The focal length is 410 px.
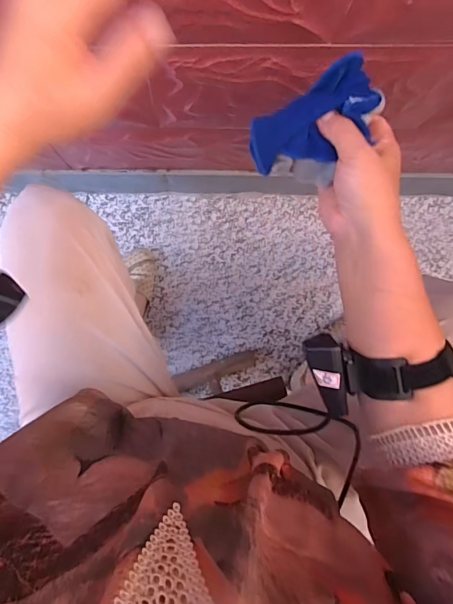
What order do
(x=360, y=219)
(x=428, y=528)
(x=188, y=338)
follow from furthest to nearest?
(x=188, y=338) > (x=360, y=219) > (x=428, y=528)

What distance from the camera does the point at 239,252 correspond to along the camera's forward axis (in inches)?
35.63

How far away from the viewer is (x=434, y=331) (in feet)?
1.197

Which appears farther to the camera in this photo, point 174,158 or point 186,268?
point 186,268

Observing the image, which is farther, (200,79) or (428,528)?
(200,79)

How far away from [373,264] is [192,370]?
1.914 ft

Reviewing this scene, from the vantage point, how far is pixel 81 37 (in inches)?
7.63

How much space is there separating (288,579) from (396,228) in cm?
25.9

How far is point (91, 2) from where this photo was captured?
0.612 feet

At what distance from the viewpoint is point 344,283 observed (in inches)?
15.13

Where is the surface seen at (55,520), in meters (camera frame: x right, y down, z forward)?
(-0.098, 0.122, 0.240)

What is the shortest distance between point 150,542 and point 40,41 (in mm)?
281

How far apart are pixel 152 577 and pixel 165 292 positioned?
69.7 cm

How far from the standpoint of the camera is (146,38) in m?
0.205

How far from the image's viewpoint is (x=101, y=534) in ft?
0.785

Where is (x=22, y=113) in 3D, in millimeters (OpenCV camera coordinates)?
(-119, -110, 214)

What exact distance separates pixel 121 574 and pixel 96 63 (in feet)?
0.861

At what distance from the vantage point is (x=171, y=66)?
430 mm

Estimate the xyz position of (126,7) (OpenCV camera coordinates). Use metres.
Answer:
(-0.053, -0.155, 0.193)

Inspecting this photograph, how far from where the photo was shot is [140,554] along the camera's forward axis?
0.230 m

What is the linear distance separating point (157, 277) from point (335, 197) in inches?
23.02

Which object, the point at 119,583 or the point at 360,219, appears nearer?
the point at 119,583

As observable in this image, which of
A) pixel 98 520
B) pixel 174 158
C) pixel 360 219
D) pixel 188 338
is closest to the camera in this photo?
pixel 98 520
